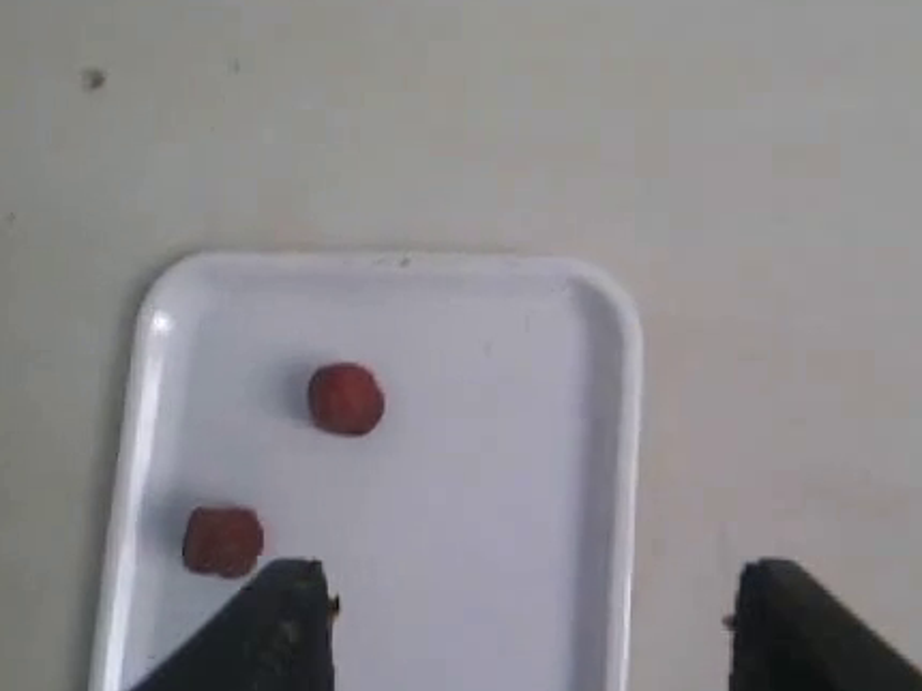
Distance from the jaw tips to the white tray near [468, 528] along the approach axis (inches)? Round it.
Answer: 8
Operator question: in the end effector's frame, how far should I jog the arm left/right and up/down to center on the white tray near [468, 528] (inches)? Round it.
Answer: left 1; down 4
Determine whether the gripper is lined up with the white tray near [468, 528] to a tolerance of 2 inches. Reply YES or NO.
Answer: NO
